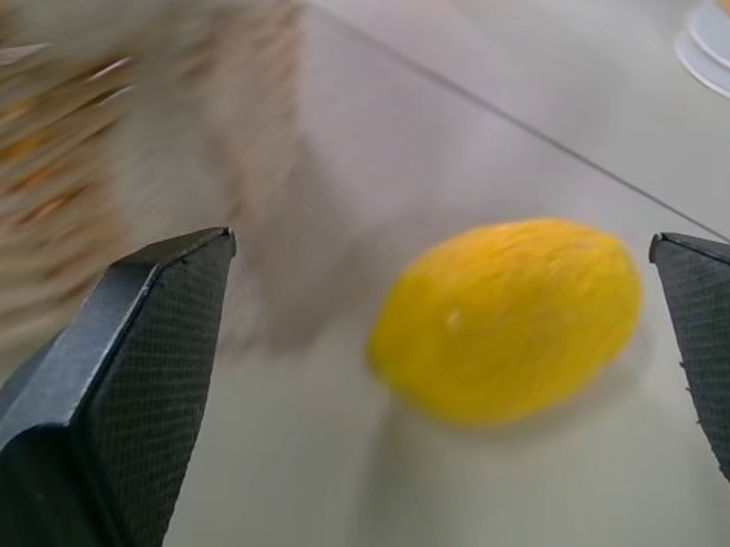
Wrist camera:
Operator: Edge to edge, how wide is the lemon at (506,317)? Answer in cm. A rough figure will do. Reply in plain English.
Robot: The width across the lemon at (506,317) works out to 5cm.
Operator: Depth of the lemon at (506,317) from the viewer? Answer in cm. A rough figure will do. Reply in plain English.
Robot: The camera is separated from the lemon at (506,317) by 14cm.
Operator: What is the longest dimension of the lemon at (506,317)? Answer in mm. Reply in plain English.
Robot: Based on the photo, the length of the lemon at (506,317) is estimated at 71mm.
